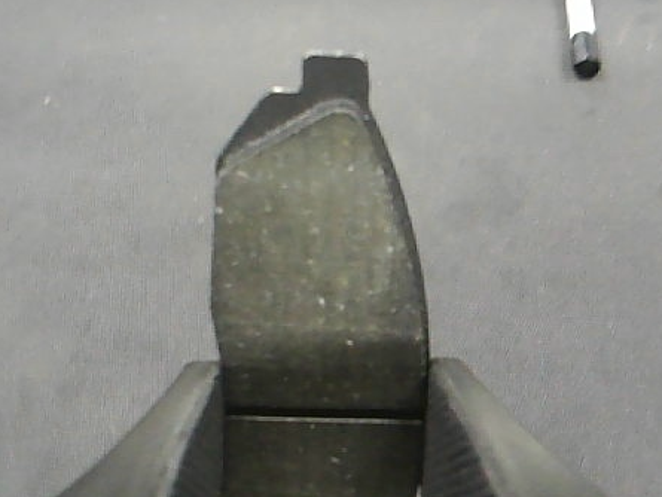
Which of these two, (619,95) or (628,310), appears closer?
(628,310)

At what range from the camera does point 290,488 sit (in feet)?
0.41

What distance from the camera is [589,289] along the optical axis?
1.248 feet

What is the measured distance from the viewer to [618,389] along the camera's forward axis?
0.34 m

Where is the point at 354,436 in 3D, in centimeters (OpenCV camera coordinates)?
(0.4, 3.1, 12.2)

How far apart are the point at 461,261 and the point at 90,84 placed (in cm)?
31.2

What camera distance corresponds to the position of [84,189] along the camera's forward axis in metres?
0.46

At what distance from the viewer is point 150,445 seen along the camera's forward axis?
0.09 m

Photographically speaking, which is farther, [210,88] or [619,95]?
[210,88]

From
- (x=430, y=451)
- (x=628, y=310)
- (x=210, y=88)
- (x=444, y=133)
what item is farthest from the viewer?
(x=210, y=88)

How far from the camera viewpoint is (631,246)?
39.6 cm

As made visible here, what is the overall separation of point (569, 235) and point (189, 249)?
21.1 cm

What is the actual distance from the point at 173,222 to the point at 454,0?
298 mm

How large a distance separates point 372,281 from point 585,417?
252 millimetres

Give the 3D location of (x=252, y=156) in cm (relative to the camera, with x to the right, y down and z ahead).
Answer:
(-1.3, -1.4, 11.6)

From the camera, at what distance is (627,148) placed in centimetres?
44.7

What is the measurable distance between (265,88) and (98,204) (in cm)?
14.6

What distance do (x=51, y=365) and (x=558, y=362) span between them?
0.25 m

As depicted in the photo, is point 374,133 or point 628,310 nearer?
point 374,133

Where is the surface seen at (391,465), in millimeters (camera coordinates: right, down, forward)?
(10, 36, 125)

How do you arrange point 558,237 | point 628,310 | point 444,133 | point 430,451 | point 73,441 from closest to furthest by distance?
point 430,451 → point 73,441 → point 628,310 → point 558,237 → point 444,133

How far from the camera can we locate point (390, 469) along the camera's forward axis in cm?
12.5

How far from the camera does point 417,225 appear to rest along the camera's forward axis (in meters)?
0.42
